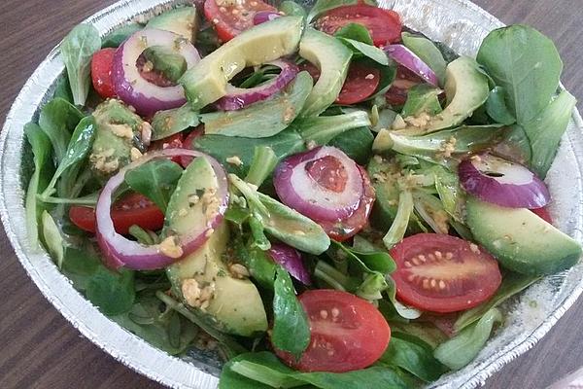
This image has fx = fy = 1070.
Compute the depth of the avocado slice @ (207, 260) in camera coordinates. A rough figure will do.

44 cm

Tell me the distance between the camera and the red cherry tomato @ (340, 333). A rough figure will do.

44 cm

From where this photo was taken, how far away is the green leaf @ (37, 178)? A rough figure will do.

48 cm

Can you tell how far the sliced red onion @ (152, 253) is from the camera? A rough figure will do.

44 cm

If I'm looking through this camera, how far away is point (56, 125)? A rough figure will do.

50 cm

Checking: how far is point (155, 44) from my camera right now? A rough figure will do.

52 cm

